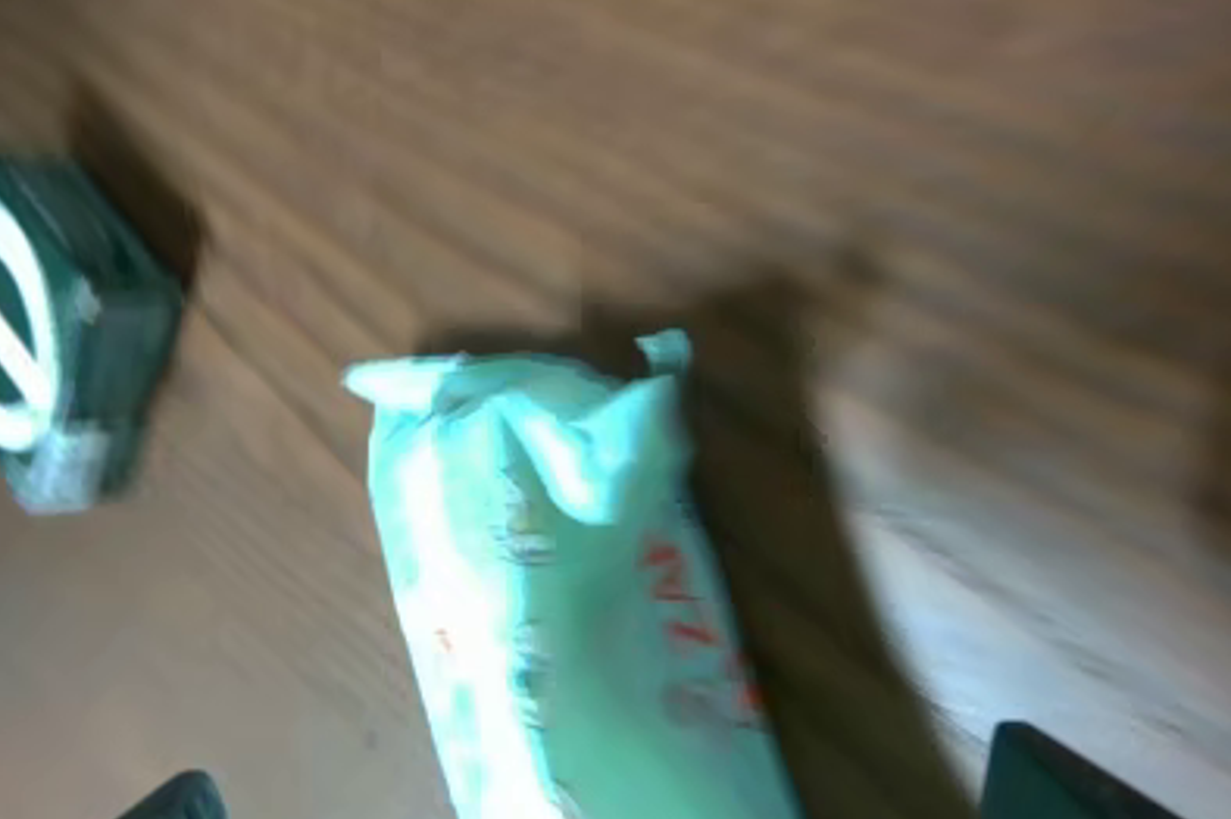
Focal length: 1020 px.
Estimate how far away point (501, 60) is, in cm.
16.6
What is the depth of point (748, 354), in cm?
14.5
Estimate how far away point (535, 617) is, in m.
0.131
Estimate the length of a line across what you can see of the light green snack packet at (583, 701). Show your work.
Physical size ≈ 4.4 cm
Edges: (438, 740), (737, 661)
Apparent size = sqrt((737 - 438)^2 + (740 - 661)^2) = 309 px
